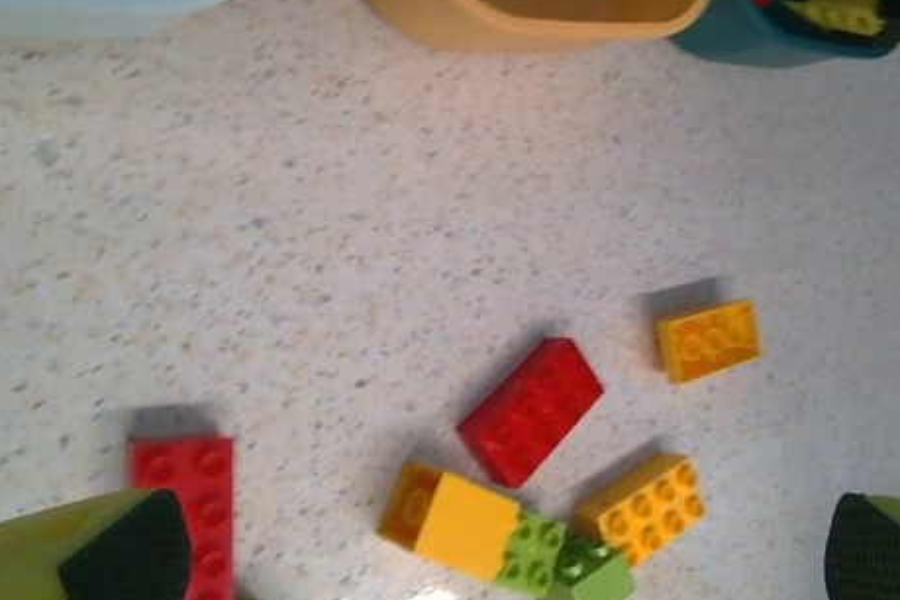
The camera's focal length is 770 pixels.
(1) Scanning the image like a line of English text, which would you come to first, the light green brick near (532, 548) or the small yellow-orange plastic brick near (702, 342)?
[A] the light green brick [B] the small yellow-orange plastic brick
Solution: A
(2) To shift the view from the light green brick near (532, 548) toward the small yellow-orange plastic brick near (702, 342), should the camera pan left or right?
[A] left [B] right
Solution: B
